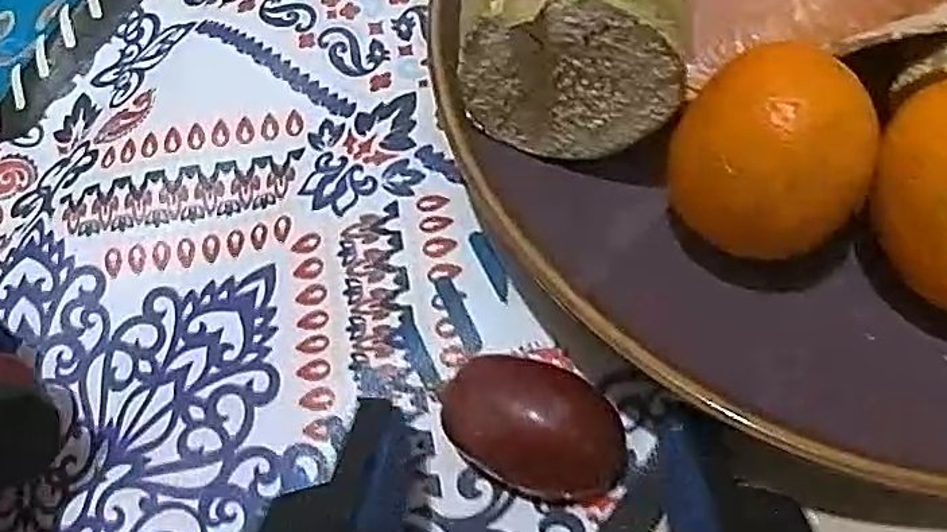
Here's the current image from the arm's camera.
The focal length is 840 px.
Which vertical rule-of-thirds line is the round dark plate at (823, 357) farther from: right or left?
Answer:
Left.
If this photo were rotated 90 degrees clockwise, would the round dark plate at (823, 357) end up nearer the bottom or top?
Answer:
Bottom.
